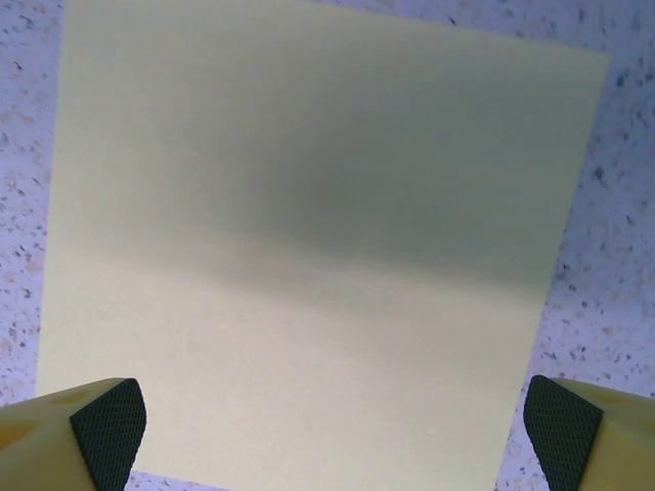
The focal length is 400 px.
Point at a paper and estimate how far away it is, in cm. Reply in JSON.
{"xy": [310, 202], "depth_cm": 14.6}
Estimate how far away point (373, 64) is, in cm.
13.8
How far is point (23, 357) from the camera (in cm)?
16.1
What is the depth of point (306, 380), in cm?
15.6
